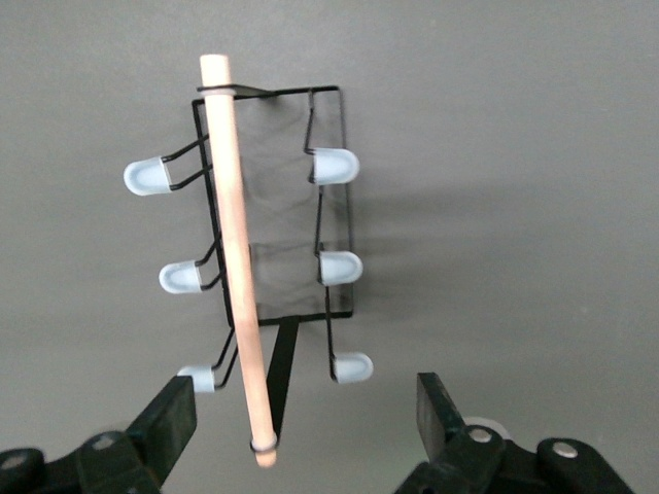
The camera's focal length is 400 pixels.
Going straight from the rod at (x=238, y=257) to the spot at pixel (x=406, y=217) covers 8.5 in.
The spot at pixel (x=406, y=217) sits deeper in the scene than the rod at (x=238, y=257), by 6.8 in.
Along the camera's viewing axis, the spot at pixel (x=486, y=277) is 16.2 in out.
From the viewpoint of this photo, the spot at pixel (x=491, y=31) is 13.4 in away.
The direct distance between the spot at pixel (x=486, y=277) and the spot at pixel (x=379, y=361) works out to 5.8 in.
